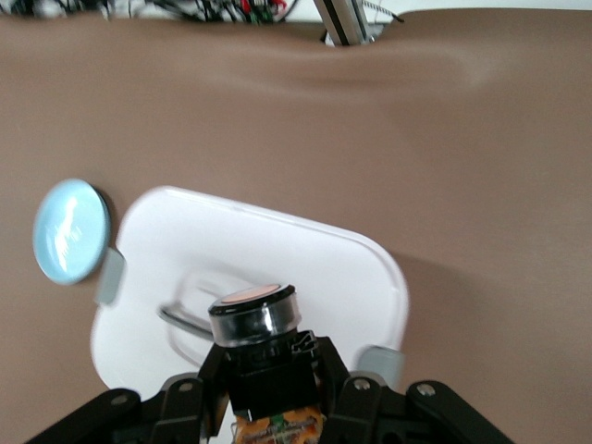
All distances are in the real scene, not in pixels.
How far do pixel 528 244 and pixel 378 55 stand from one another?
0.301 m

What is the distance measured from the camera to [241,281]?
0.350 metres

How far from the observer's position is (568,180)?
0.389 metres

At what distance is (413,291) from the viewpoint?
1.419 feet

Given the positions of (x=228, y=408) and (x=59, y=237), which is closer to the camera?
(x=228, y=408)

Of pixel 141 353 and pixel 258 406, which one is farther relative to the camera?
pixel 141 353

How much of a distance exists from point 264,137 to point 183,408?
0.469m

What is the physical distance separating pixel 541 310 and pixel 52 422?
2.534 ft

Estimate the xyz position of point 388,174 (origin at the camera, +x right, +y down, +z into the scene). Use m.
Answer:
(0.117, -0.063, 0.461)

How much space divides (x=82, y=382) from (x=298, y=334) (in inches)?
25.17

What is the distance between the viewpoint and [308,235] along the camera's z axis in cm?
32.8

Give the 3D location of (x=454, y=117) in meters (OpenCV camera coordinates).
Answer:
(0.194, -0.131, 0.441)

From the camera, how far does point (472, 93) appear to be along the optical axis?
0.437m

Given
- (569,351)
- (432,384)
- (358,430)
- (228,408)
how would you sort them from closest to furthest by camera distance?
(358,430)
(432,384)
(228,408)
(569,351)

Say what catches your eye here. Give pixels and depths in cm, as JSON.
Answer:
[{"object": "container lid", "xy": [323, 268], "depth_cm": 31.8}, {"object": "switch", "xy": [254, 320], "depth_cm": 12.8}]

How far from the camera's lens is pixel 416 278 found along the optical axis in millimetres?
433

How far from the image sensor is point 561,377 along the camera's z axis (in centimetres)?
36.9

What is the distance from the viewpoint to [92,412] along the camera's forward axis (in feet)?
0.334
